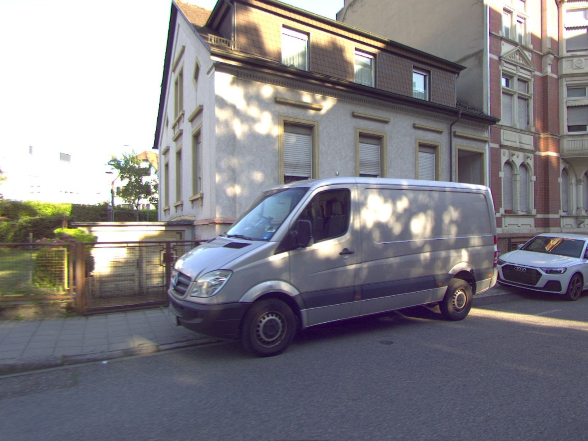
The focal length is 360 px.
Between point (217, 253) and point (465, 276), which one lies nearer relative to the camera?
point (217, 253)

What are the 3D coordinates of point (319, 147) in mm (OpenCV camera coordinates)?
(810, -2189, 11312)

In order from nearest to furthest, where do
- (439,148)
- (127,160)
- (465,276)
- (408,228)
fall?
(408,228), (465,276), (439,148), (127,160)

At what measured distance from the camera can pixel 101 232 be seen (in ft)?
36.1

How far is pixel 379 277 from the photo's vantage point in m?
5.32

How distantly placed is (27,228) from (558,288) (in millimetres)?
17388

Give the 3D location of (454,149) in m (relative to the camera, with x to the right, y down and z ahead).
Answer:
(6.58, -2.78, 14.55)

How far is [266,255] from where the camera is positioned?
174 inches

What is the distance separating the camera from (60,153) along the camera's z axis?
140ft

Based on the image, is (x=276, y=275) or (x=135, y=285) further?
(x=135, y=285)

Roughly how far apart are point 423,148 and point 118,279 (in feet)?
37.8

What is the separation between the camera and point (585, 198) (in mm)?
19313

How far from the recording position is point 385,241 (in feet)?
17.8

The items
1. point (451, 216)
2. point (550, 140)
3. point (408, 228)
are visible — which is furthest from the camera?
point (550, 140)

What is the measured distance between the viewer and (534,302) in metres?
7.51

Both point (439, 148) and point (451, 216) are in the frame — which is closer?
point (451, 216)

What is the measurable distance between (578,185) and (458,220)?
59.4 feet

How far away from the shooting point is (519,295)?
8.31m

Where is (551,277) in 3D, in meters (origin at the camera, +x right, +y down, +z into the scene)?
(5.82, 1.23, 7.94)

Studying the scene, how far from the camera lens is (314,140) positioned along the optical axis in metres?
11.3

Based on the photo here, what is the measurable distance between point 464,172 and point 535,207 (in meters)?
4.54

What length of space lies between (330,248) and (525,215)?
1581 centimetres

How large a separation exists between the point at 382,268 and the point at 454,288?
1.81m
